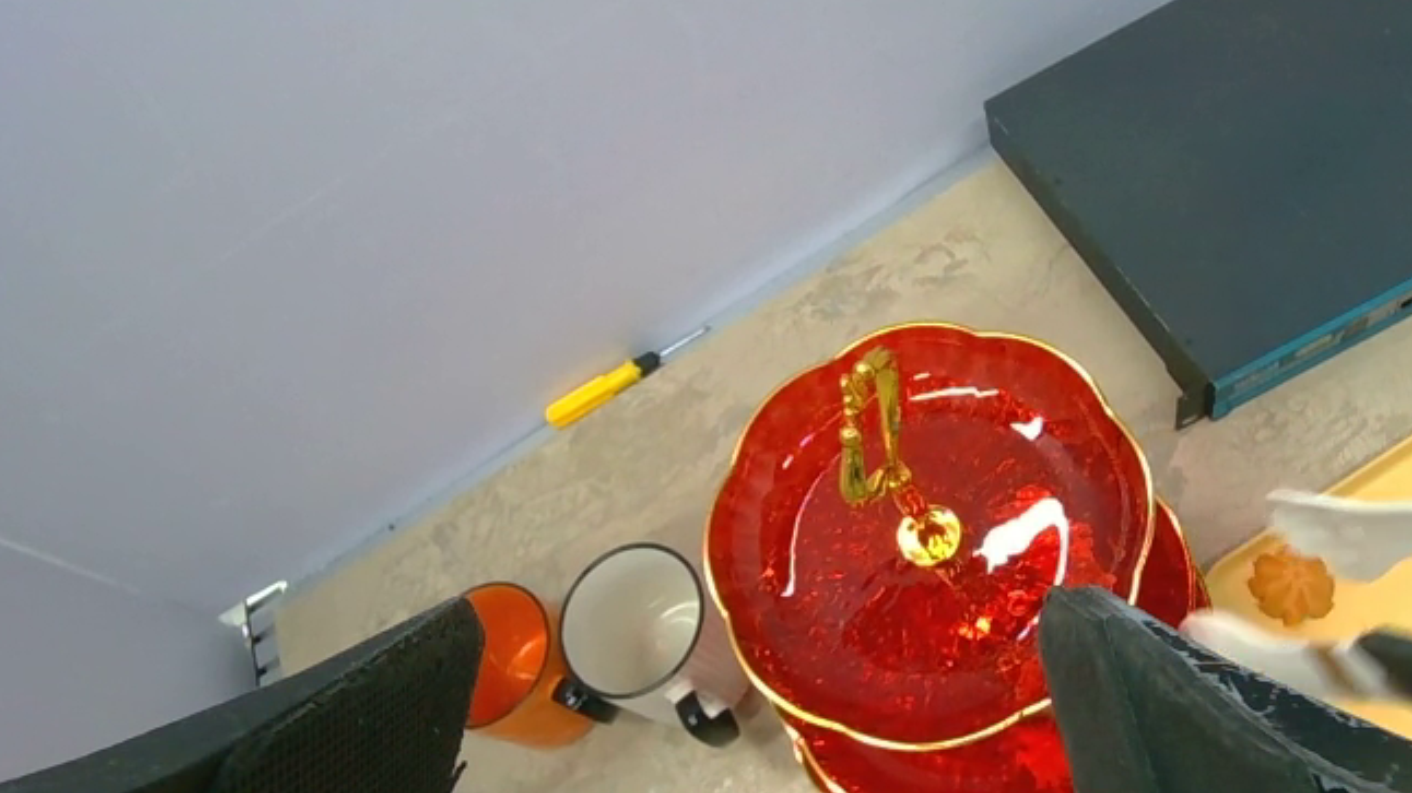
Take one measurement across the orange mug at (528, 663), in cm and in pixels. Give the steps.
Physical size ≈ 9.1 cm
Opposite edges: (527, 590), (530, 745)
Apparent size = √((530 − 527)² + (745 − 590)²) = 155 px
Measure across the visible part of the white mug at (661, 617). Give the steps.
Physical size ≈ 9.0 cm
Opposite edges: (640, 716), (676, 554)
Apparent size = √((676 − 640)² + (716 − 554)²) = 166 px
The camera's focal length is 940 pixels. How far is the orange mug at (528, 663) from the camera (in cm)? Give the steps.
Distance from the camera = focal length × physical size ÷ apparent size = 940 × 9.1 ÷ 155 = 55.2 cm
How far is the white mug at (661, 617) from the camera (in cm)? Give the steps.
Distance from the camera = focal length × physical size ÷ apparent size = 940 × 9.0 ÷ 166 = 51.0 cm
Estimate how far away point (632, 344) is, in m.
0.733
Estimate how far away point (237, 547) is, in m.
0.700
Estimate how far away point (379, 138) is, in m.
0.540
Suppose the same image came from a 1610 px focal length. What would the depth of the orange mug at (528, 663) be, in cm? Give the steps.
Distance from the camera = focal length × physical size ÷ apparent size = 1610 × 9.1 ÷ 155 = 94.5 cm
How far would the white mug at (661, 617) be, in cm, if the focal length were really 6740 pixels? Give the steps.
Distance from the camera = focal length × physical size ÷ apparent size = 6740 × 9.0 ÷ 166 = 365.4 cm
